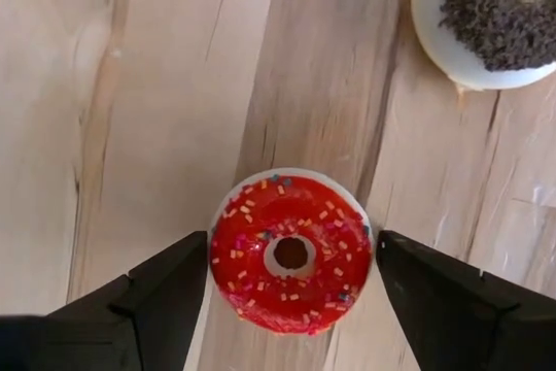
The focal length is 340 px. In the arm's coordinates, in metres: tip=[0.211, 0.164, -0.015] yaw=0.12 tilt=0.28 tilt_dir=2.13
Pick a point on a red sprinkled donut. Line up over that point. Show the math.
Red sprinkled donut: at (290, 253)
Where the gripper would land: (295, 243)
Offset right in the picture: about -0.001 m
Offset up in the picture: about -0.001 m
Picture right, in the arm's axes = (cos(yaw), sin(yaw)) = (cos(0.12), sin(0.12)) = (0.993, 0.120)
Picture up, in the arm's axes = (-sin(yaw), cos(yaw)) = (-0.120, 0.993)
Move = offset right * picture right + offset up * picture up = -0.001 * (0.993, 0.120) + (-0.001) * (-0.120, 0.993) = (-0.001, -0.001) m
Goal = tip + move = (0.211, 0.164) + (-0.001, -0.001) = (0.210, 0.163) m
Length of the move = sqrt((-0.001)^2 + (-0.001)^2) = 0.001 m
Lined up before moving (within 0.02 m)? 0.001 < 0.02, so yes
